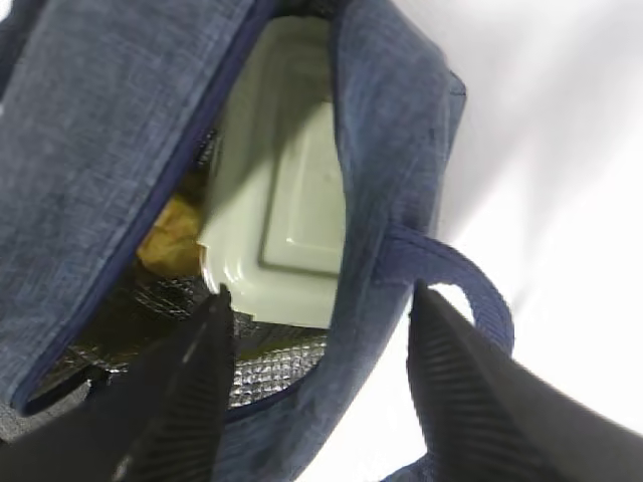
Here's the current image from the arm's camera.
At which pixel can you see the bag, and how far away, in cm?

column 111, row 132, 15.6 centimeters

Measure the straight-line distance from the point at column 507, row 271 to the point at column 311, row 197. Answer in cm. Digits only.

14.0

